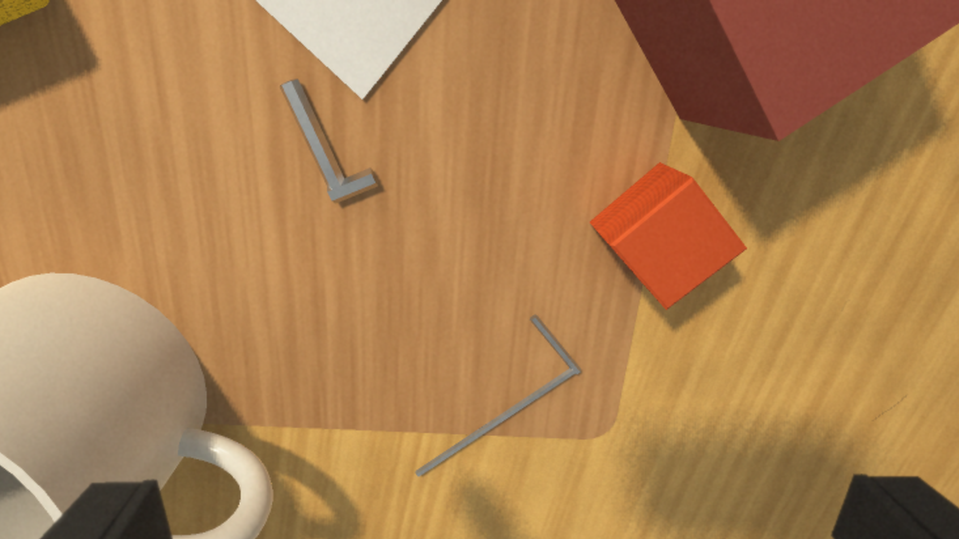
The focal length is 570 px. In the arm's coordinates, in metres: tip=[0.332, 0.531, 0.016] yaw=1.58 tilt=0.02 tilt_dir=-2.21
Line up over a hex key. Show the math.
Hex key: pixel (518, 404)
Where the gripper would land: (474, 264)
Error right in the picture: about 0.018 m
Error up in the picture: about -0.054 m
Picture right, in the arm's axes = (cos(yaw), sin(yaw)) = (cos(1.58), sin(1.58)) = (-0.009, 1.000)
Picture up, in the arm's axes = (-sin(yaw), cos(yaw)) = (-1.000, -0.009)
Move = error right * picture right + error up * picture up = 0.018 * (-0.009, 1.000) + (-0.054) * (-1.000, -0.009) = (0.054, 0.018) m
Goal = tip + move = (0.332, 0.531) + (0.054, 0.018) = (0.386, 0.549) m
Length of the move = sqrt(0.054^2 + 0.018^2) = 0.057 m
Lined up to begin with (within 0.02 m)? 0.057 >= 0.02, so no
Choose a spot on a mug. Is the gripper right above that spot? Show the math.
Mug: pixel (51, 421)
Where the gripper would land: (474, 264)
Error right in the picture: about -0.108 m
Error up in the picture: about -0.020 m
Picture right, in the arm's axes = (cos(yaw), sin(yaw)) = (cos(1.58), sin(1.58)) = (-0.009, 1.000)
Picture up, in the arm's axes = (-sin(yaw), cos(yaw)) = (-1.000, -0.009)
Move = error right * picture right + error up * picture up = -0.108 * (-0.009, 1.000) + (-0.020) * (-1.000, -0.009) = (0.021, -0.108) m
Goal = tip + move = (0.332, 0.531) + (0.021, -0.108) = (0.353, 0.423) m
Length of the move = sqrt(0.021^2 + (-0.108)^2) = 0.110 m
Lined up (within 0.02 m)? 0.110 >= 0.02, so no
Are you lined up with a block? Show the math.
Block: pixel (667, 233)
Where the gripper would land: (474, 264)
Error right in the picture: about 0.052 m
Error up in the picture: about 0.019 m
Picture right, in the arm's axes = (cos(yaw), sin(yaw)) = (cos(1.58), sin(1.58)) = (-0.009, 1.000)
Picture up, in the arm's axes = (-sin(yaw), cos(yaw)) = (-1.000, -0.009)
Move = error right * picture right + error up * picture up = 0.052 * (-0.009, 1.000) + 0.019 * (-1.000, -0.009) = (-0.019, 0.052) m
Goal = tip + move = (0.332, 0.531) + (-0.019, 0.052) = (0.313, 0.583) m
Length of the move = sqrt((-0.019)^2 + 0.052^2) = 0.055 m
Lined up (within 0.02 m)? 0.055 >= 0.02, so no
